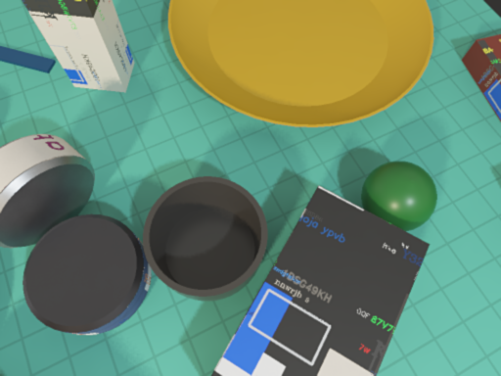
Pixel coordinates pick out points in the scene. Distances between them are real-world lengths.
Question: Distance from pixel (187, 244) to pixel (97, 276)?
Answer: 7.3 cm

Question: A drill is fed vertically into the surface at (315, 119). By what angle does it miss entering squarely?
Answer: 34°

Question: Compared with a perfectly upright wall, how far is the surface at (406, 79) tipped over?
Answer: 54°

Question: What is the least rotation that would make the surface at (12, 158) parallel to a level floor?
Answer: 11°

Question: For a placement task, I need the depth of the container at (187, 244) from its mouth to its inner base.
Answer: 4.6 cm

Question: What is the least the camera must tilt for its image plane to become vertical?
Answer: 67°

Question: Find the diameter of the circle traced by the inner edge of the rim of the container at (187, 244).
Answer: 7.9 cm

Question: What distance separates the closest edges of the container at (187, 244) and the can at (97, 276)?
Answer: 0.5 cm

